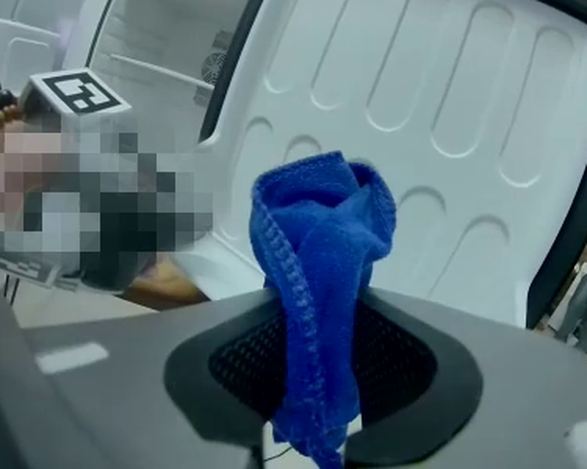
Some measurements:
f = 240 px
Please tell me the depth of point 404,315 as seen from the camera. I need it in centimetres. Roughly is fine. 8
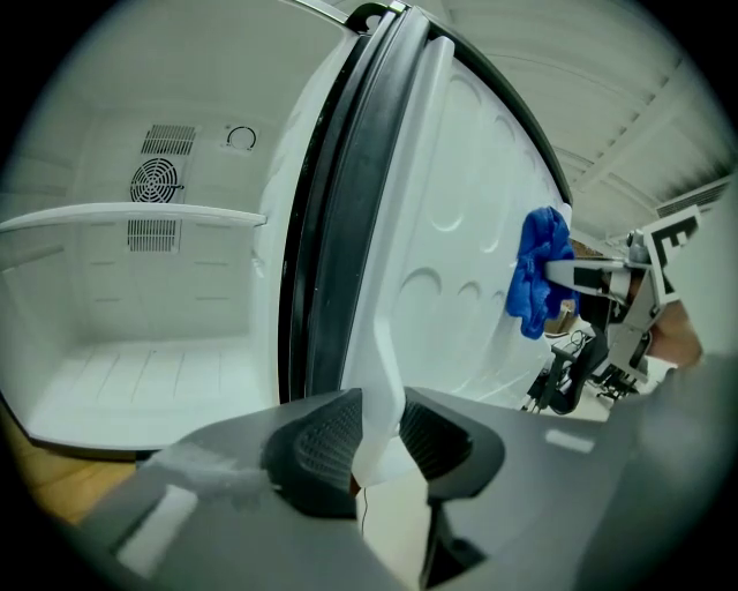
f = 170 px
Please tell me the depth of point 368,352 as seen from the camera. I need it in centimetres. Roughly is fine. 10
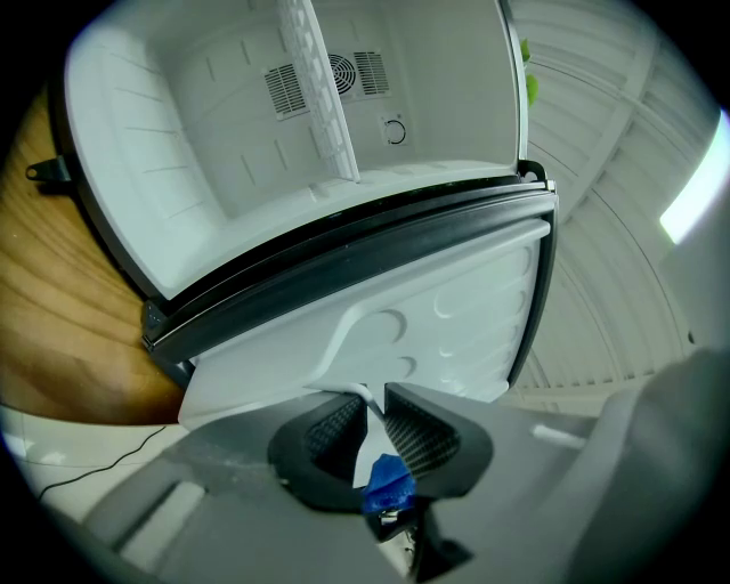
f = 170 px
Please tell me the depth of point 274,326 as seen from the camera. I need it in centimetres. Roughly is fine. 11
